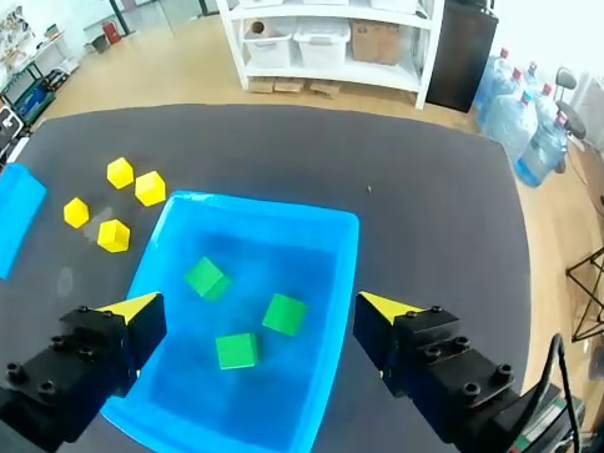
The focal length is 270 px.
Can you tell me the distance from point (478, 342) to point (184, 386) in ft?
1.003

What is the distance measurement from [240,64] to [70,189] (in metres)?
1.355

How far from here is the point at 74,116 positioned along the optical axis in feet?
1.480

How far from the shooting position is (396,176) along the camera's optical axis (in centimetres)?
30.2

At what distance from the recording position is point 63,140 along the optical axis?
413 mm

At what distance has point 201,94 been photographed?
61.27 inches

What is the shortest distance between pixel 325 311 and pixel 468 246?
0.587 feet

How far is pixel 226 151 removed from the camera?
33.6cm

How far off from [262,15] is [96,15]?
142.72 inches

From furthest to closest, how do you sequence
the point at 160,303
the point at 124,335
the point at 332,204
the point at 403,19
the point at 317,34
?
the point at 317,34 → the point at 403,19 → the point at 332,204 → the point at 160,303 → the point at 124,335

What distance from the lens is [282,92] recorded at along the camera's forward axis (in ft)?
4.817

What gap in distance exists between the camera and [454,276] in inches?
9.76

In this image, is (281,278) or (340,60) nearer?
(281,278)

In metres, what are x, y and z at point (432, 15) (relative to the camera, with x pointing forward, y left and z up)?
(0.821, -0.656, 0.949)

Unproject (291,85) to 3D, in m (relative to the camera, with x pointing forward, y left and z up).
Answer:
(1.426, 0.047, 0.844)

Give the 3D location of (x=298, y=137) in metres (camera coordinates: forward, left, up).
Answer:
(0.337, 0.003, 0.117)

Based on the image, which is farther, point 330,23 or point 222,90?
point 222,90

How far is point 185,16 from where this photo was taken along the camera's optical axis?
7.743ft

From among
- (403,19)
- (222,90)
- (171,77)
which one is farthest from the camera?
(171,77)

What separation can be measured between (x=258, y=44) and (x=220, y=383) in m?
1.520

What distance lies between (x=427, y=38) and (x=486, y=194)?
1.275 m

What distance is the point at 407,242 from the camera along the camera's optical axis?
0.268 meters

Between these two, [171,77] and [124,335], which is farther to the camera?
[171,77]
